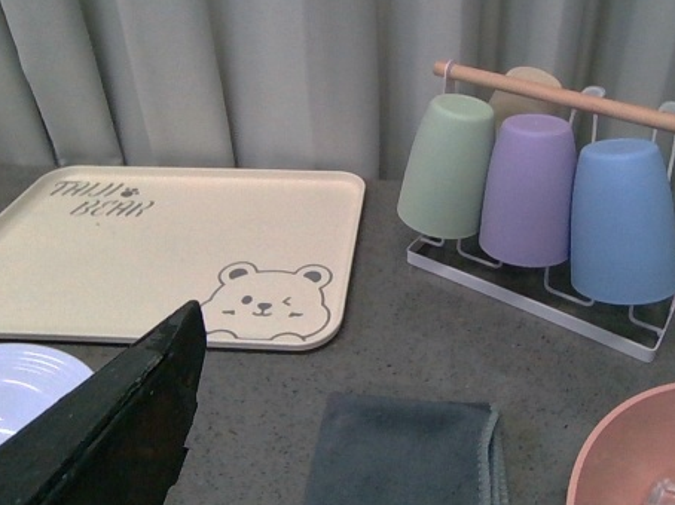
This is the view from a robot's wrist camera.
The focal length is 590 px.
(1) which way to nudge the arm for the cup rack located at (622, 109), left or right
Solution: Right.
(2) Based on this wrist cam shot, is the pink bowl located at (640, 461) left of where the TCP is now?
Solution: No.
(3) Approach-axis distance from fingertips to the pink bowl, please.
Solution: 0.122 metres.
(4) Distance of the cup rack from the lens?
Solution: 0.448 metres.
